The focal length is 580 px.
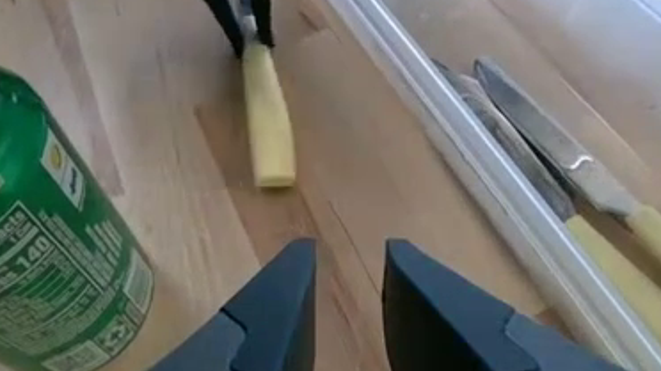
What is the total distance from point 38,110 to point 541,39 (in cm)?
24.1

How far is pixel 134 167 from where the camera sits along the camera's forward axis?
10.67 inches

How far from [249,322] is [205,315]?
6.61 inches

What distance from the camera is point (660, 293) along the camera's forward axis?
0.213 metres

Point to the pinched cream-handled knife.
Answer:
(267, 121)

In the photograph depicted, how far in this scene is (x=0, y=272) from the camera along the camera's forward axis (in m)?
0.145

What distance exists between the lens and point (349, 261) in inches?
9.54

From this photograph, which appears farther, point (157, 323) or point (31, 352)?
point (157, 323)

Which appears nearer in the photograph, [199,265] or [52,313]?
[52,313]

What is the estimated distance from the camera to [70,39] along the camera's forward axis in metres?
0.322

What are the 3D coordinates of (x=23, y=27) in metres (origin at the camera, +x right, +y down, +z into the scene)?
(-0.182, -0.094, 0.329)

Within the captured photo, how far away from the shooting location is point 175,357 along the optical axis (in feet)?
0.208

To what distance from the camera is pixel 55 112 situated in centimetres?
29.2

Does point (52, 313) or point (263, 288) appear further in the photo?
point (52, 313)

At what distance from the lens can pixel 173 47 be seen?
0.315 m

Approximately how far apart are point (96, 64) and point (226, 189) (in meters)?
0.116

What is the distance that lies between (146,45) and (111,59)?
21mm

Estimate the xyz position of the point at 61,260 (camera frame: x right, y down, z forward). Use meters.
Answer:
(-0.078, 0.021, 0.163)
